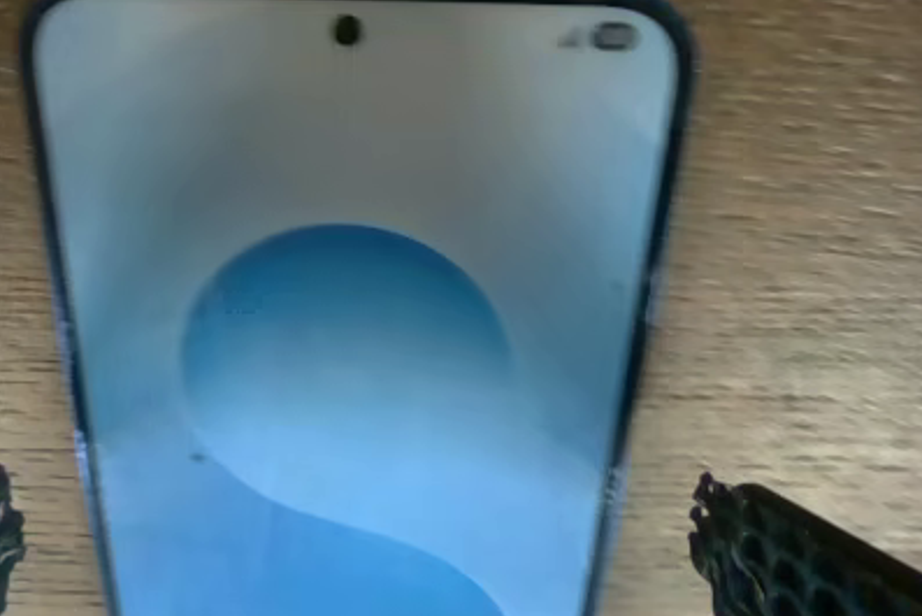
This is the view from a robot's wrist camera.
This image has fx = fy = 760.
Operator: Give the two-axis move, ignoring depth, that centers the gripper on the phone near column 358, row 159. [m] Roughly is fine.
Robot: 0.00 metres left, then 0.04 metres up.
